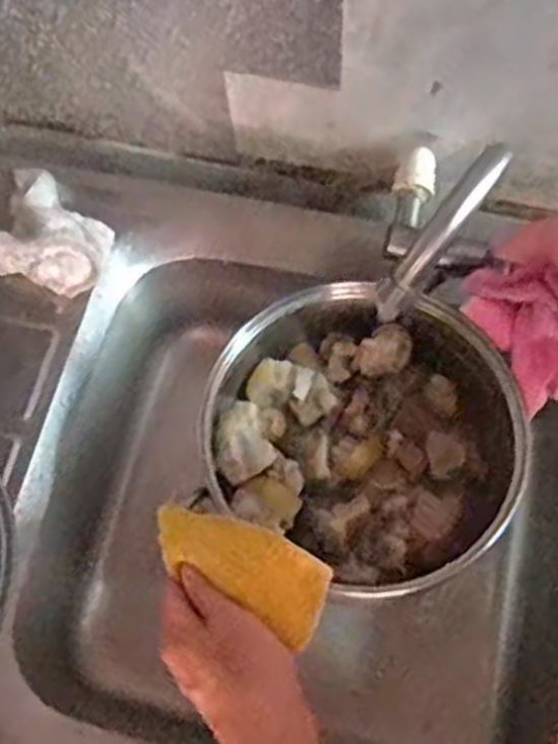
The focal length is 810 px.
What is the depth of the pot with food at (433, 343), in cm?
60.5
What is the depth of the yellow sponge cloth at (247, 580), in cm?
50.2
